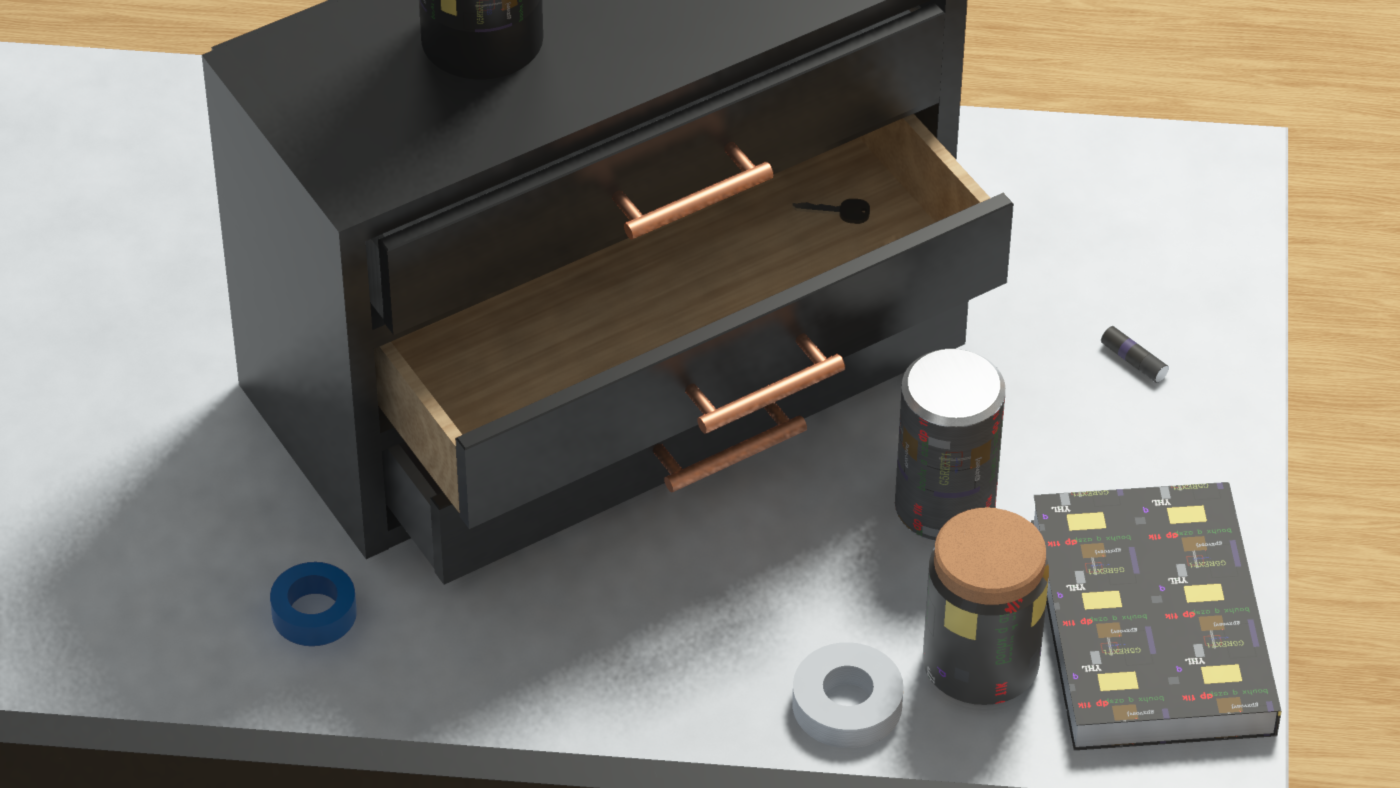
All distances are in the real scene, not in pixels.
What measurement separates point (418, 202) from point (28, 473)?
16.05 inches

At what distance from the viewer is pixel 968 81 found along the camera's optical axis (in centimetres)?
429.2

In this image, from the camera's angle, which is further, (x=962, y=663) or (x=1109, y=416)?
(x=1109, y=416)

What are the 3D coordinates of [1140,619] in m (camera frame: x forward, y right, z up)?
(2.710, 0.278, -0.143)

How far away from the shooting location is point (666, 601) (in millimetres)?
2752

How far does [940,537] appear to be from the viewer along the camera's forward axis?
2639 mm

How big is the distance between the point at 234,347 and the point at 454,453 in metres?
0.29

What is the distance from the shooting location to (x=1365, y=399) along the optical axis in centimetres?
401.0

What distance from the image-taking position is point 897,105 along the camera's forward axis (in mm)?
2743

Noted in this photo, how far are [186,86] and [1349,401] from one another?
1373mm

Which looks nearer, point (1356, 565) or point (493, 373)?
point (493, 373)

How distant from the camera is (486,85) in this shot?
263.2cm

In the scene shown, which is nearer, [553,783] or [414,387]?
[553,783]

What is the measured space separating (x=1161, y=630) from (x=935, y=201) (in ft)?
1.06

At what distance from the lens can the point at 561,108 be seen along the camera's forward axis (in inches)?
103.12

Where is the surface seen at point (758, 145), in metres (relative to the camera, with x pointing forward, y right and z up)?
(2.692, 0.037, 0.156)

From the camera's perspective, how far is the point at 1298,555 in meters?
3.88
